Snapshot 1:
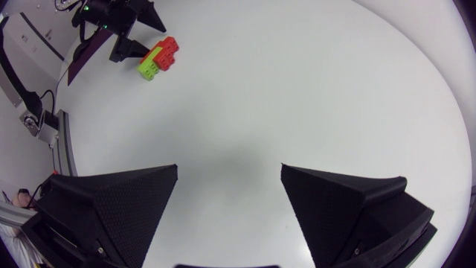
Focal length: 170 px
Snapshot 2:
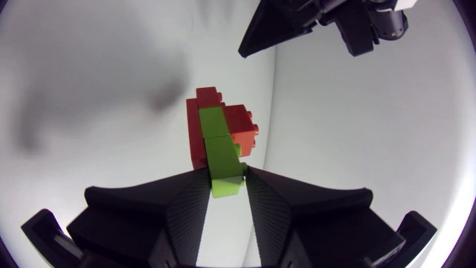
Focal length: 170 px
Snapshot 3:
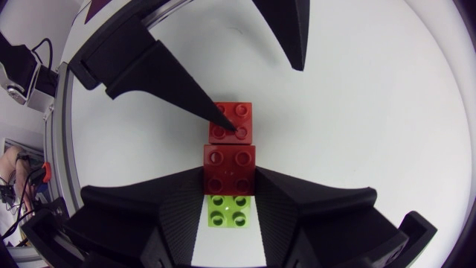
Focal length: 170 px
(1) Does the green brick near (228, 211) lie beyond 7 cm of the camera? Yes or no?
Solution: yes
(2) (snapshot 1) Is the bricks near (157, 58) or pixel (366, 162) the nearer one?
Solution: pixel (366, 162)
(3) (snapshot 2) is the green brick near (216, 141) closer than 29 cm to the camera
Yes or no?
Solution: yes
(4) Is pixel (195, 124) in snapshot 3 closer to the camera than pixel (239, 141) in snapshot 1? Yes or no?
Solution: yes
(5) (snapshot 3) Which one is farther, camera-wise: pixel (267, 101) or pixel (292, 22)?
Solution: pixel (267, 101)
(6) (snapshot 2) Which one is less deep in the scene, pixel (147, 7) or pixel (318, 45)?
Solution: pixel (147, 7)
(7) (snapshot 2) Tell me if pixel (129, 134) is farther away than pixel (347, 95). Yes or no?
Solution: no
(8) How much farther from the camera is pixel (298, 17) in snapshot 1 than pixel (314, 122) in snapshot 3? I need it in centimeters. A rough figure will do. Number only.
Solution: 15
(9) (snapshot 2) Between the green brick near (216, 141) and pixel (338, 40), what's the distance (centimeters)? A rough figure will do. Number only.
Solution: 82
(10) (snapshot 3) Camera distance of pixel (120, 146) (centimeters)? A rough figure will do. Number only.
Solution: 17
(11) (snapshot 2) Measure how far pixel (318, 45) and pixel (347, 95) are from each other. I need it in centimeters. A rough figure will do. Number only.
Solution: 27
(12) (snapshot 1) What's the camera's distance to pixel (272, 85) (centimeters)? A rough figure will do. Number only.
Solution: 24
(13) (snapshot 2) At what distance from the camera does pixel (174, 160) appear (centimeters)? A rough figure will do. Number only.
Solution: 18
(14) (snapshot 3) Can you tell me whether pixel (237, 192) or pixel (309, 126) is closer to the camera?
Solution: pixel (237, 192)
